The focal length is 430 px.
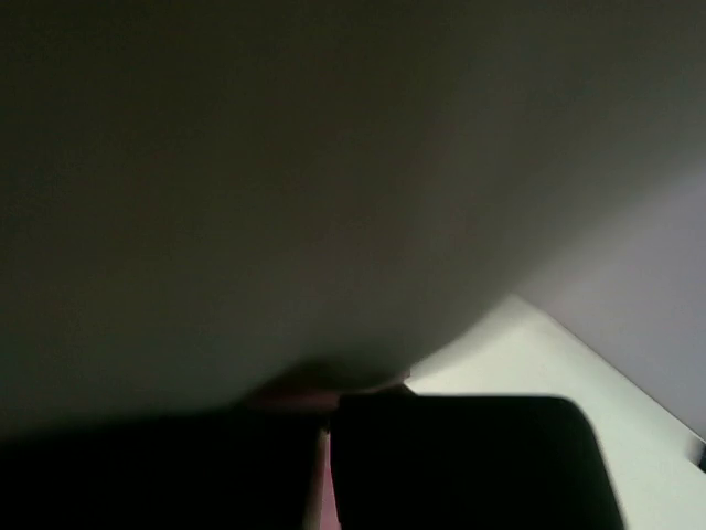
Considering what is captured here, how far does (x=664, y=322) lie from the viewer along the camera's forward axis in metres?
0.454

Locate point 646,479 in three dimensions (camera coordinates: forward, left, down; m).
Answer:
(0.474, -0.326, 0.231)

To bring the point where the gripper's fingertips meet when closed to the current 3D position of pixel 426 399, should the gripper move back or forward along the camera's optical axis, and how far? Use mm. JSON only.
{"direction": "back", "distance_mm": 115}

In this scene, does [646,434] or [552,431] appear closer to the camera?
[552,431]

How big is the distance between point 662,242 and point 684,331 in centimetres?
11.7

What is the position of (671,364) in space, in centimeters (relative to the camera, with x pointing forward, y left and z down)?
(48.2, -35.9, 10.5)

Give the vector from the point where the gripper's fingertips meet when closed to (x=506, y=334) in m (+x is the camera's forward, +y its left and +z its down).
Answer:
(0.391, -0.199, 0.062)

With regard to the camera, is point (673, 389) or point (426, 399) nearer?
point (426, 399)

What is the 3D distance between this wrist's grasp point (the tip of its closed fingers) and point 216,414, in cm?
11.5

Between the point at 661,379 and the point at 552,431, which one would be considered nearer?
the point at 552,431

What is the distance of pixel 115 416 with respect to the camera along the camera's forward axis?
0.033 metres

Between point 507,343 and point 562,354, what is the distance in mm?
72

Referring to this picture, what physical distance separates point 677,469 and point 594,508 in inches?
24.15

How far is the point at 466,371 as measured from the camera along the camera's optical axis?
1.662 feet

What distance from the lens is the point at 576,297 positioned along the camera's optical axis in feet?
1.656

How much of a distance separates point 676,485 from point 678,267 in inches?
10.13

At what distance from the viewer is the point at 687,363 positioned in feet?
1.537

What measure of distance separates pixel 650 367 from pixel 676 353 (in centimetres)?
4.0

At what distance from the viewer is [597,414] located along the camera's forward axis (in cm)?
50.4

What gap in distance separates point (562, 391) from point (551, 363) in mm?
35

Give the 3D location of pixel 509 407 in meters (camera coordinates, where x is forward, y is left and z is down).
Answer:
(0.033, -0.012, 0.011)

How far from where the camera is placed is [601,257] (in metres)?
0.451

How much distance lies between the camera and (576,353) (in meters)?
0.543

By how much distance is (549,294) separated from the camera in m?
0.528
